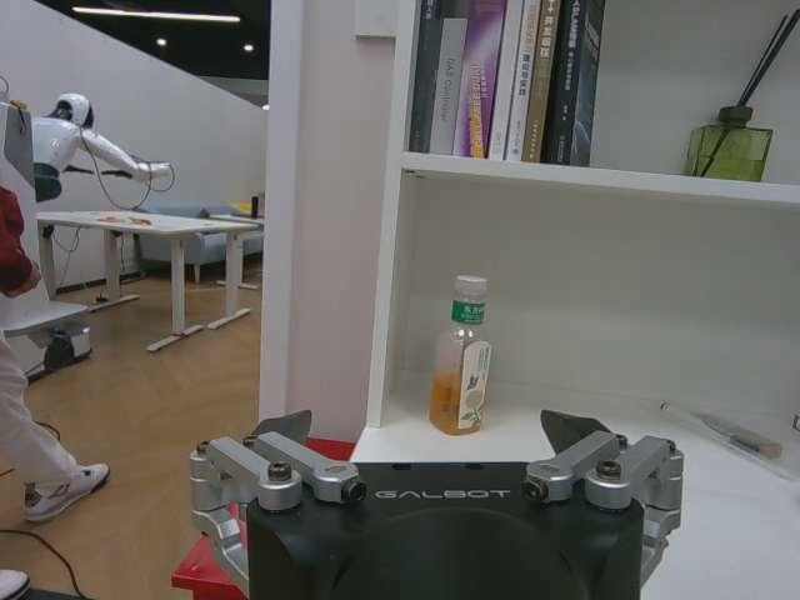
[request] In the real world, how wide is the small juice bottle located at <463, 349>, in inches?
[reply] It measures about 2.8 inches.
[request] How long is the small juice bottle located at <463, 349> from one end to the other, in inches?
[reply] Around 8.0 inches long.
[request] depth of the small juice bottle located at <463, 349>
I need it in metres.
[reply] Somewhere near 0.613 metres.
